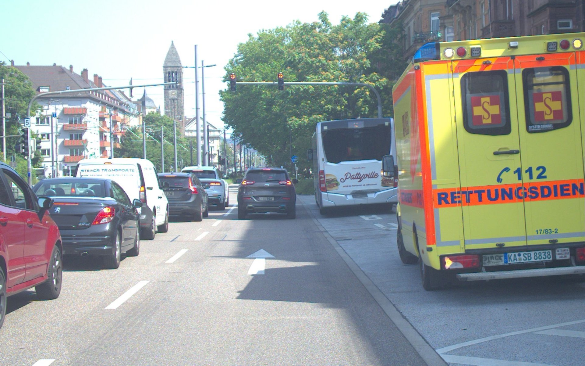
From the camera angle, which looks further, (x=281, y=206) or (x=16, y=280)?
(x=281, y=206)

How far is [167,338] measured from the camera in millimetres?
9256

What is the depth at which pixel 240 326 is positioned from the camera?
389 inches

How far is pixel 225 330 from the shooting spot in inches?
383

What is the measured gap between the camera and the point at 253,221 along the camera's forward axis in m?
30.5

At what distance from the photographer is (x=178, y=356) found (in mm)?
8367

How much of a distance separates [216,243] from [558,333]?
521 inches

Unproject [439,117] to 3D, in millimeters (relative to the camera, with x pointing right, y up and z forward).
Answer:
(1561, 639, 10966)

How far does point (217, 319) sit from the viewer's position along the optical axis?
10364 mm

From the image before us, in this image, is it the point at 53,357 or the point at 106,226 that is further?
the point at 106,226

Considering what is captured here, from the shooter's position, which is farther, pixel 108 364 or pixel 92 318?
pixel 92 318

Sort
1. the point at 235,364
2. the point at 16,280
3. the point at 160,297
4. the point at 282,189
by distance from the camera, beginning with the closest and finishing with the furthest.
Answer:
the point at 235,364
the point at 16,280
the point at 160,297
the point at 282,189

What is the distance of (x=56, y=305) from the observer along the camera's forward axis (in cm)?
1156

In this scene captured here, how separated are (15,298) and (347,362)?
12.3 ft

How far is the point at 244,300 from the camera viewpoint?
39.0ft

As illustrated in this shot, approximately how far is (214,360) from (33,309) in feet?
12.3

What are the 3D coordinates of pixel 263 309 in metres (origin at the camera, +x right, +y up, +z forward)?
(-0.29, -1.38, 11.15)

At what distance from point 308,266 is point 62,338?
297 inches

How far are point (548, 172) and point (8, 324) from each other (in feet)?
18.5

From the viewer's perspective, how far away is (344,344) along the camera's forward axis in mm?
8904

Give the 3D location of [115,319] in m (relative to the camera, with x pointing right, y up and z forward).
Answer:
(-1.76, -1.39, 10.47)

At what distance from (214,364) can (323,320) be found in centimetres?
251

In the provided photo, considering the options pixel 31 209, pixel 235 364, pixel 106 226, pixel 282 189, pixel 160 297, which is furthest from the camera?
pixel 282 189
